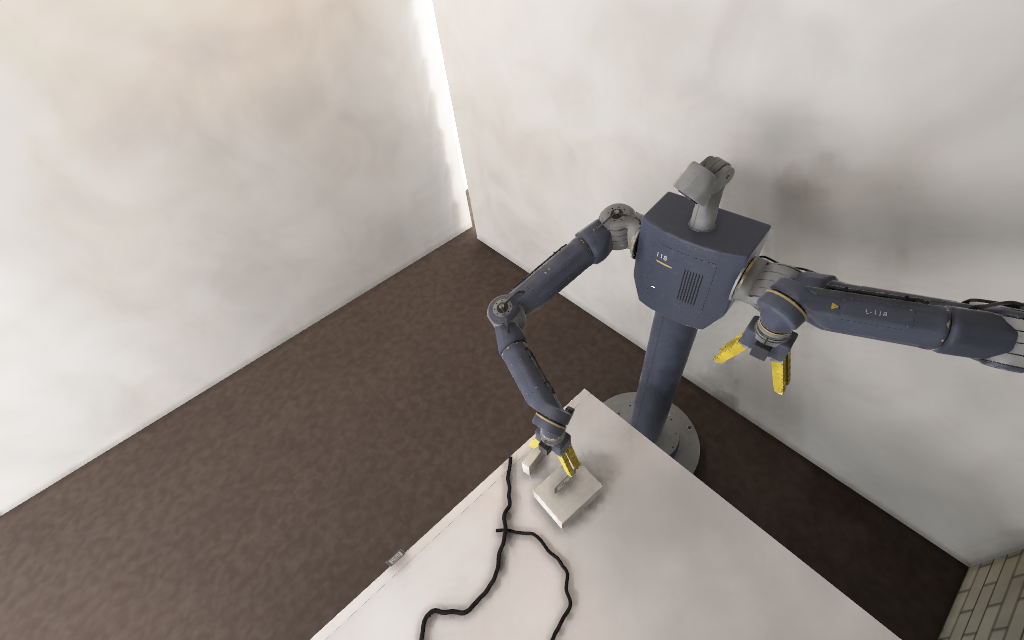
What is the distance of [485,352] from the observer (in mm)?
2712

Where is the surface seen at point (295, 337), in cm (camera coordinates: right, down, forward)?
(-143.3, 11.6, 294.0)

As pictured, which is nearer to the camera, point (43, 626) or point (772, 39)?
point (772, 39)

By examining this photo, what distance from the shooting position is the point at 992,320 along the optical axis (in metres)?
0.733

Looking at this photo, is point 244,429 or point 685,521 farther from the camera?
point 244,429

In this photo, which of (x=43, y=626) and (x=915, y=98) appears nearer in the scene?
(x=915, y=98)

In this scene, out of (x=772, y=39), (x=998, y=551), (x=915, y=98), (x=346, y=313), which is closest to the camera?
(x=915, y=98)

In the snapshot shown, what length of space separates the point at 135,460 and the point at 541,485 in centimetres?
244.0

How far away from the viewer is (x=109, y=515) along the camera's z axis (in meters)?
2.257

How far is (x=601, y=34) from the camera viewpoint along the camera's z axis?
1.668 m

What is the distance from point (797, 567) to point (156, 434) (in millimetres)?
3117

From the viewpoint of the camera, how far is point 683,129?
1.637 metres

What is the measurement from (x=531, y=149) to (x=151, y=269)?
6.549ft

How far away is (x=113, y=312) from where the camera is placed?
2.174 metres

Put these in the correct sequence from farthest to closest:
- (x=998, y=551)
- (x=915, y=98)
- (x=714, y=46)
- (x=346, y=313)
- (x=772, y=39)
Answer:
1. (x=346, y=313)
2. (x=998, y=551)
3. (x=714, y=46)
4. (x=772, y=39)
5. (x=915, y=98)

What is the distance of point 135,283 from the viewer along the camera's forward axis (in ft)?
7.130

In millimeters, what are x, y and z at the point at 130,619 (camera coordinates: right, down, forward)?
(-1666, 1308, 1940)

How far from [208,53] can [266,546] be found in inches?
87.46

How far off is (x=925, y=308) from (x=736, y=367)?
4.698 feet

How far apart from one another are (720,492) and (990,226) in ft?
4.616

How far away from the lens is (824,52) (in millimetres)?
1202

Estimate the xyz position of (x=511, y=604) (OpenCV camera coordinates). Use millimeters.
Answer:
(-1, 776, 1212)

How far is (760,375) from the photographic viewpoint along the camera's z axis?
6.691 feet
